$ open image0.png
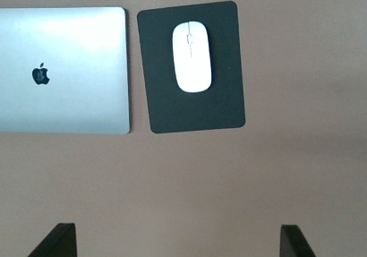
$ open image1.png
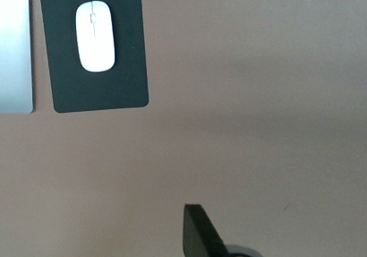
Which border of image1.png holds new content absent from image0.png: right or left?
right

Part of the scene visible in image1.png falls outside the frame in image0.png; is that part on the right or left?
right

